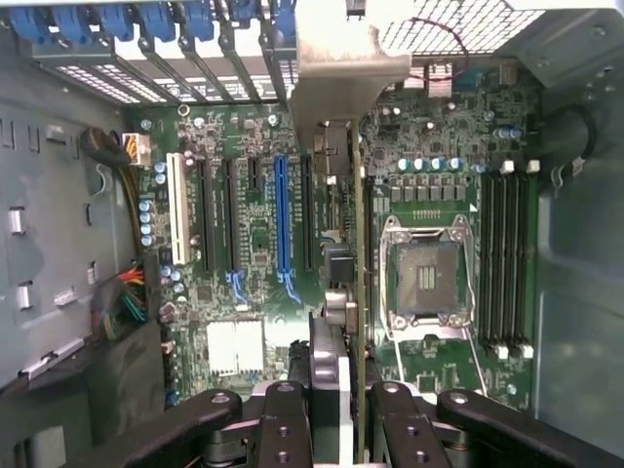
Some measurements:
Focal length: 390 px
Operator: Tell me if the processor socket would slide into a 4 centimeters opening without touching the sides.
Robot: No
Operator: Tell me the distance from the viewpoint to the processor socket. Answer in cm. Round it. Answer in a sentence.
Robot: The camera is separated from the processor socket by 31 centimeters.
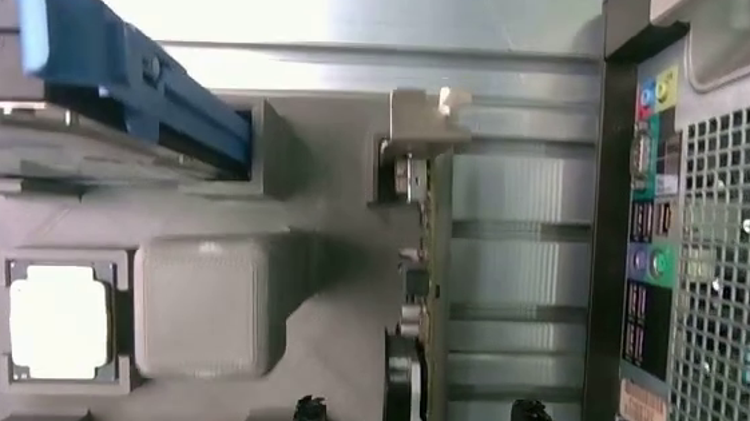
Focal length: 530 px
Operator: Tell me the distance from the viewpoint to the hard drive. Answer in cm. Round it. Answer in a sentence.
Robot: The camera is separated from the hard drive by 10 centimeters.
